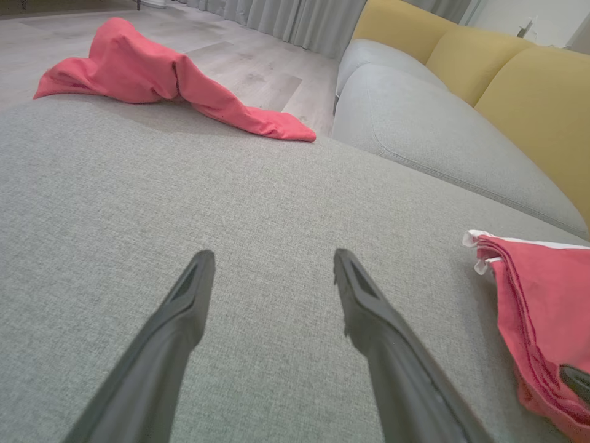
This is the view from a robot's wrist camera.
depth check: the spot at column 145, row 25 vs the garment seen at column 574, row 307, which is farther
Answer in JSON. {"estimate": "spot at column 145, row 25"}
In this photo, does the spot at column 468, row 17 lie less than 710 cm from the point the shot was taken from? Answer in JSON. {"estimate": true}
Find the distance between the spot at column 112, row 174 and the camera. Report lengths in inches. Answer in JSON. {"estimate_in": 9.1}
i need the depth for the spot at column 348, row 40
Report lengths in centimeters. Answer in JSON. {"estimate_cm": 333.4}
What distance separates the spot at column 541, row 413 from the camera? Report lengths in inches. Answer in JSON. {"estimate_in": 7.3}
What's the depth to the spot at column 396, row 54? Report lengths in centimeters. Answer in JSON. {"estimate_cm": 203.0}
